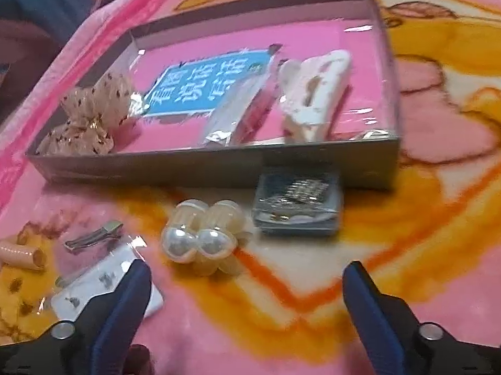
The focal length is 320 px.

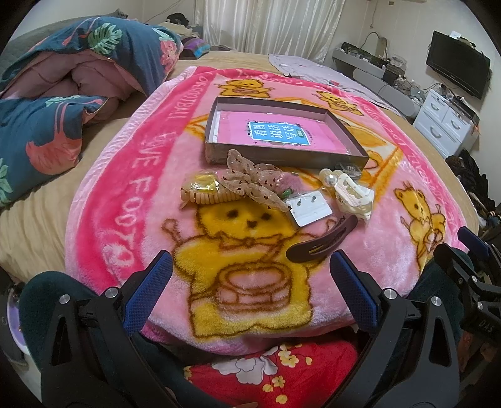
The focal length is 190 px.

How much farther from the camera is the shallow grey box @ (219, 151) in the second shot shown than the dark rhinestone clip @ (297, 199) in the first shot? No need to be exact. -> 0.13 metres
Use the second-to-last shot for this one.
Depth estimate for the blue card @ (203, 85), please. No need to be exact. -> 0.28 metres
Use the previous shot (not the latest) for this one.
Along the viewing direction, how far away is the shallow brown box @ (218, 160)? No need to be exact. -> 0.18 metres
